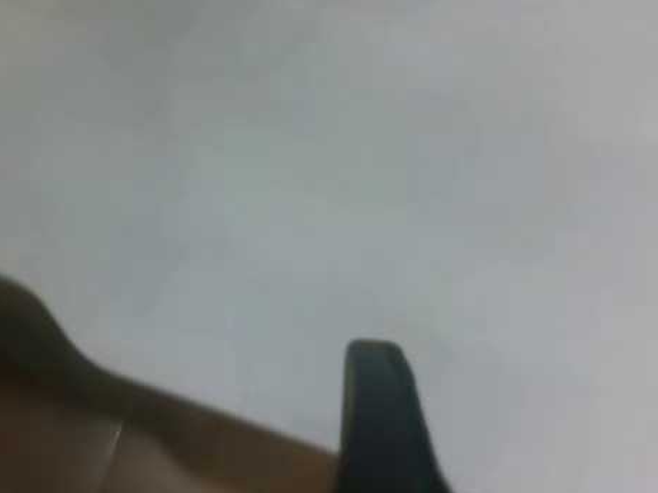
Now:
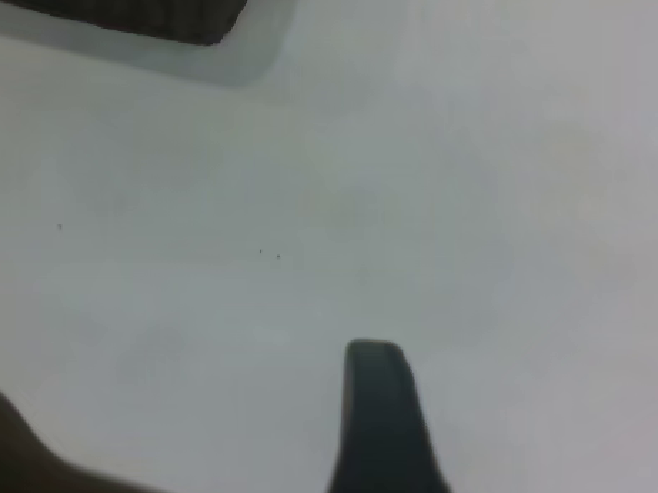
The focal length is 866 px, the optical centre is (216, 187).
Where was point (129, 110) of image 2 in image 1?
[169, 1]
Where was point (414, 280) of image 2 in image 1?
[460, 195]
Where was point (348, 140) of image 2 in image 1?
[401, 43]
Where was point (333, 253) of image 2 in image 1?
[376, 163]
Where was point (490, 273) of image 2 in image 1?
[541, 191]
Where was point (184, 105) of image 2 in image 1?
out of view
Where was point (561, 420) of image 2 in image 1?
[603, 346]
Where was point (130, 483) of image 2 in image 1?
[157, 385]
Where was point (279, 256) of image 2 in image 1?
[319, 164]
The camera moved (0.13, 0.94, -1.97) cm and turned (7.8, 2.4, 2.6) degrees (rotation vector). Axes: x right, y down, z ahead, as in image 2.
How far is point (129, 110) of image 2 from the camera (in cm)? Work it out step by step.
Same point in image 1: (169, 1)
Lens distortion: small
Corrected for the turn = (169, 1) rotated by (-7.8, -2.4, -2.6) degrees = (128, 124)
Disparity in y = 124 - 110 = 14 px
Pixels from centre = 124 - 187 = -63 px
Depth = (focal length · move down - pixels from centre · move ahead) / disparity = (866 · 0.94 - (-63) · (-1.97)) / 14 = (814.04 - 124.11) / 14 = 689.93 / 14 = 49.3 cm
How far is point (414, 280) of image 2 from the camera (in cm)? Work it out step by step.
Same point in image 1: (460, 195)
Lens distortion: small
Corrected for the turn = (460, 195) rotated by (-7.8, -2.4, -2.6) degrees = (426, 303)
Disparity in y = 303 - 280 = 23 px
Pixels from centre = 303 - 187 = 116 px
Depth = (focal length · move down - pixels from centre · move ahead) / disparity = (866 · 0.94 - 116 · (-1.97)) / 23 = (814.04 - (-228.52)) / 23 = 1042.56 / 23 = 45.3 cm
